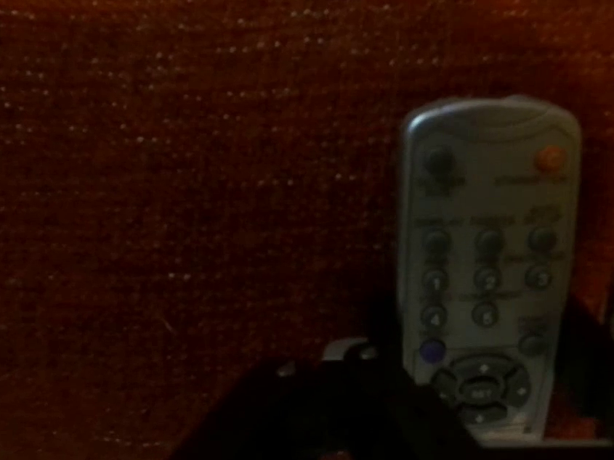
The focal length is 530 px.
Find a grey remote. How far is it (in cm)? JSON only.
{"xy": [490, 149], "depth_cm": 13.3}
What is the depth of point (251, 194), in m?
0.153
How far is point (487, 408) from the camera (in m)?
0.156
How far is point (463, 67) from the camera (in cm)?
15.0
